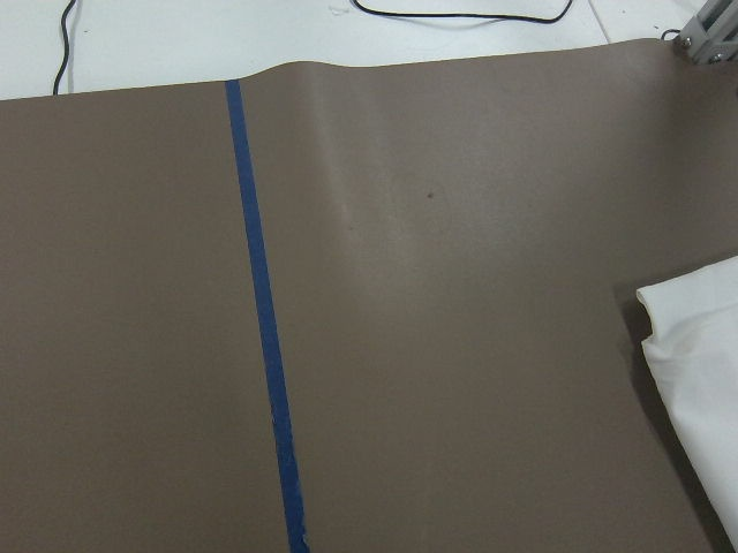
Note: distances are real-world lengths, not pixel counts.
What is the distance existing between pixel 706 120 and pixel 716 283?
0.145m

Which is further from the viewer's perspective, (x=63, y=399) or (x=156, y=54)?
(x=156, y=54)

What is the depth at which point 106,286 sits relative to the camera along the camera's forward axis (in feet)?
1.061

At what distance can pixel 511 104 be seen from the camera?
0.408m

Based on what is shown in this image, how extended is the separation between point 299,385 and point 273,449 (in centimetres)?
3.8

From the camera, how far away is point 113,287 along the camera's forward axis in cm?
32.3

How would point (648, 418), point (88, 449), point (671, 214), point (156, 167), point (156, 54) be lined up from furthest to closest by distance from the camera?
1. point (156, 54)
2. point (671, 214)
3. point (156, 167)
4. point (648, 418)
5. point (88, 449)

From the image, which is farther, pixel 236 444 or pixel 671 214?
pixel 671 214

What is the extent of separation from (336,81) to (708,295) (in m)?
0.300

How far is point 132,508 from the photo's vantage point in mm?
279

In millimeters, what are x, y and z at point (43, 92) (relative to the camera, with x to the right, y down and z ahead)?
(-297, -171, 486)

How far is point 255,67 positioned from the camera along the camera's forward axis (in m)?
0.528

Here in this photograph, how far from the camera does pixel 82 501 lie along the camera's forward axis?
27.8cm

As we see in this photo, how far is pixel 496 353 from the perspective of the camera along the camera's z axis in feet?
1.086

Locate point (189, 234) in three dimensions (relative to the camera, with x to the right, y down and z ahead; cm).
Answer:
(-11.4, -2.9, 34.1)

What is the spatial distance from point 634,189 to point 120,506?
1.270 feet

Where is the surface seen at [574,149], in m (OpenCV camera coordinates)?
(0.152, -0.097, 0.397)

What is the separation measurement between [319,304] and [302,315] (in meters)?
0.013

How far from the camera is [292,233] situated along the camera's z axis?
13.72 inches

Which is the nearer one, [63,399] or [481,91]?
[63,399]

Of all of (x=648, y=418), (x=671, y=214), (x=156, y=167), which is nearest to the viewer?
(x=648, y=418)

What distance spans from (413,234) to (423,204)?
24 millimetres

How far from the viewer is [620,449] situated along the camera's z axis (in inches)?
12.47
